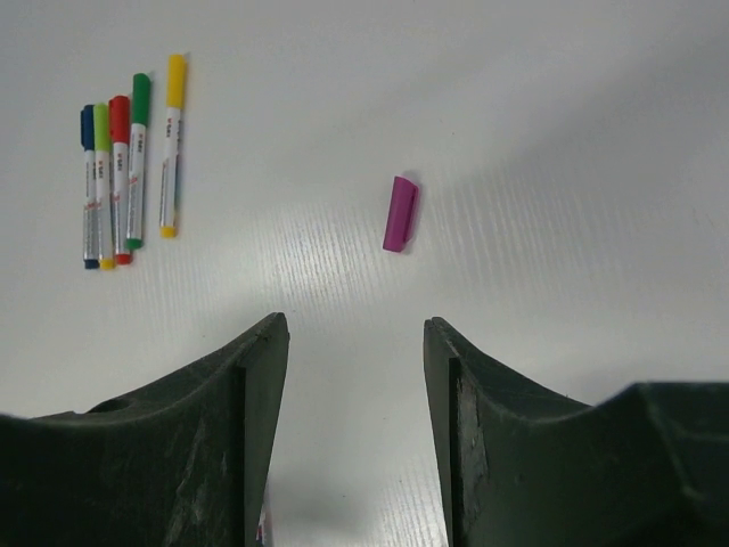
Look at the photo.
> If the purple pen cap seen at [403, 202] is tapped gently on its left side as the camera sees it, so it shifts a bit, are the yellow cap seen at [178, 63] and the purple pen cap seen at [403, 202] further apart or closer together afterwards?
Further apart
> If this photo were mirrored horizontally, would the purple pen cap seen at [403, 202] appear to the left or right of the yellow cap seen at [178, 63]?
Left
